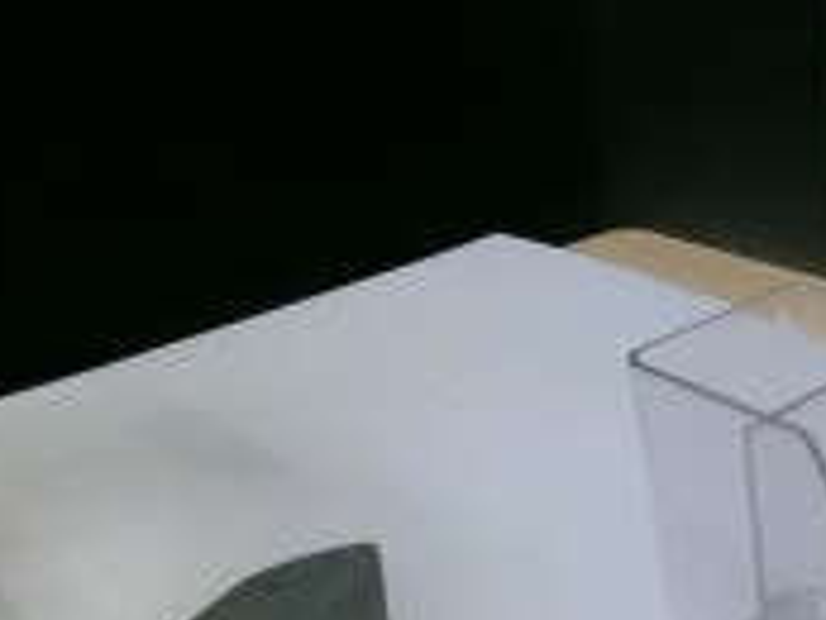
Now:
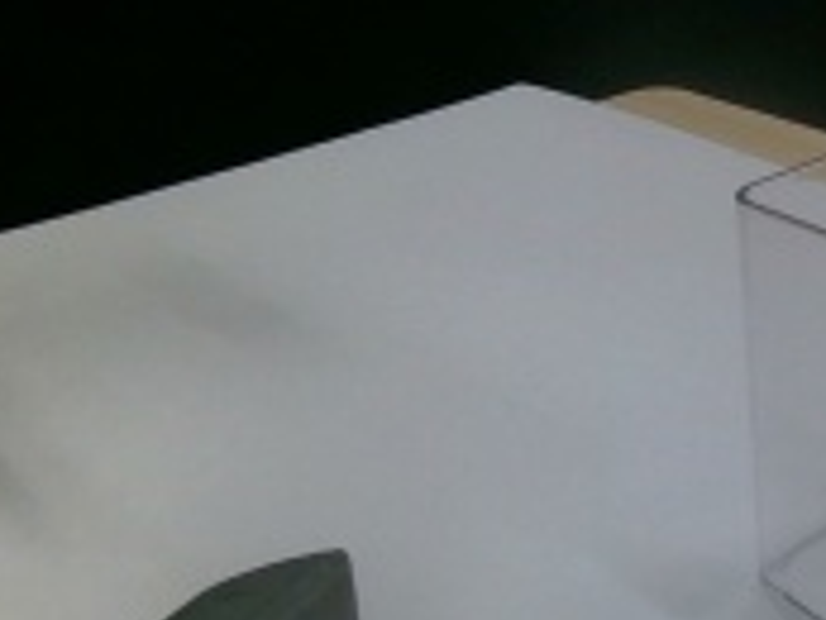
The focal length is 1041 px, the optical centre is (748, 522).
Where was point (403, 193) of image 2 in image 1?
[384, 340]
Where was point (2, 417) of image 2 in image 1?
[19, 560]
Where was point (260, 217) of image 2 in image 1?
[255, 367]
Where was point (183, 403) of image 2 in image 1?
[180, 540]
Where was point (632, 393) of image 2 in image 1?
[579, 516]
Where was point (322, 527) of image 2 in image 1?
out of view
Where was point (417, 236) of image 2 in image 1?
[395, 379]
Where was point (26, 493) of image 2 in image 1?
out of view
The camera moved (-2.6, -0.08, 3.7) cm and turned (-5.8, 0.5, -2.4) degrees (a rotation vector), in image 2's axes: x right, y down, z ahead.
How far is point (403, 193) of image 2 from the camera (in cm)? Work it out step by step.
Same point in image 1: (384, 340)
Lens distortion: small
Without the rotation = (384, 340) rotated by (5.8, -0.5, 2.4) degrees = (375, 212)
Parallax in x = 375 - 403 = -28 px
Pixels from centre = 375 - 748 = -373 px
Depth = (focal length × move right - pixels from centre × move ahead) / parallax = (1041 × (-2.6) - (-373) × 3.7) / (-28) = (-2706.6 - (-1380.1)) / (-28) = -1326.5 / (-28) = 47.4 cm
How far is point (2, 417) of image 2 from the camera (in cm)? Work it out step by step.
Same point in image 1: (19, 560)
Lens distortion: small
Without the rotation = (19, 560) rotated by (5.8, -0.5, 2.4) degrees = (4, 423)
Parallax in y = 423 - 417 = 6 px, too small to triangulate
Estimated depth ≈ 34.1 cm
